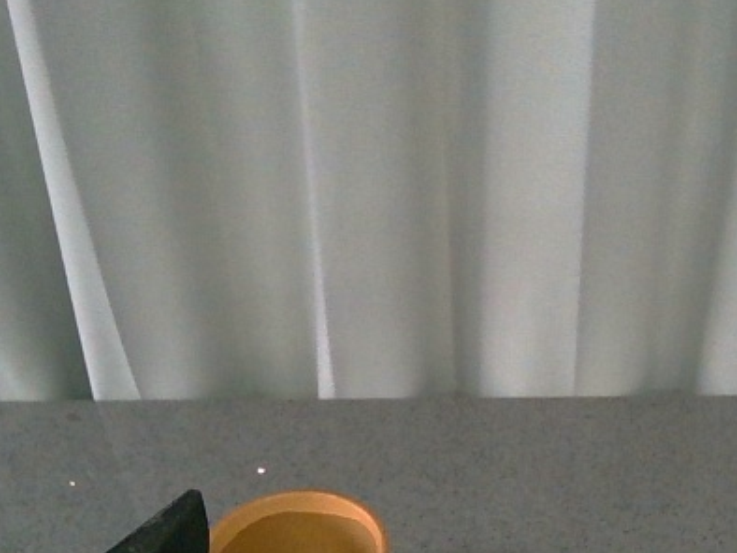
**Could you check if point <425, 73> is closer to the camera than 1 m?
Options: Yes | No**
Yes

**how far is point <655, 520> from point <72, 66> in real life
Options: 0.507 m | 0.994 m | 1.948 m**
0.507 m

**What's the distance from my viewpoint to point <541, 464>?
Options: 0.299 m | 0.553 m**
0.553 m

